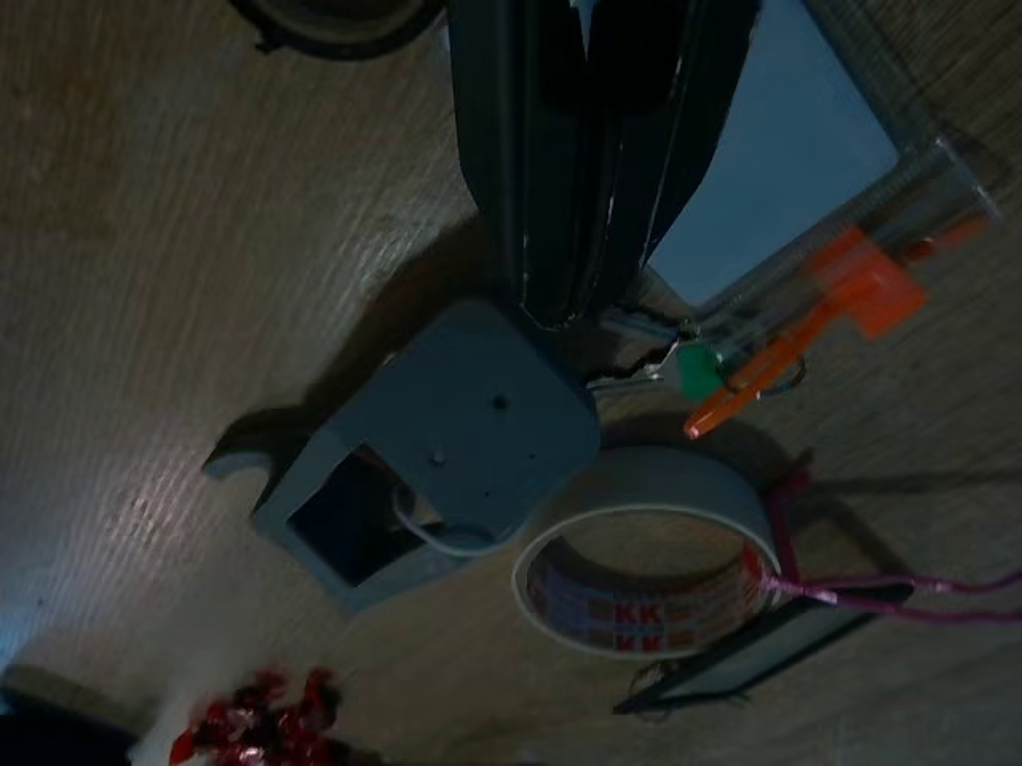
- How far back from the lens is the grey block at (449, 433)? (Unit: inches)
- Close to 6.8 in.
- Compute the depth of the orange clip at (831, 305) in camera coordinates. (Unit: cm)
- The camera is 15.9 cm from the orange clip at (831, 305).
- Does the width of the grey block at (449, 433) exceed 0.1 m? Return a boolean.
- false
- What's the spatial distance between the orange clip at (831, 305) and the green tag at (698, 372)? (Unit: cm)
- Estimated: 3.8 cm.
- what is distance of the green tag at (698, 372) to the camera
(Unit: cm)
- Its depth is about 17.9 cm.
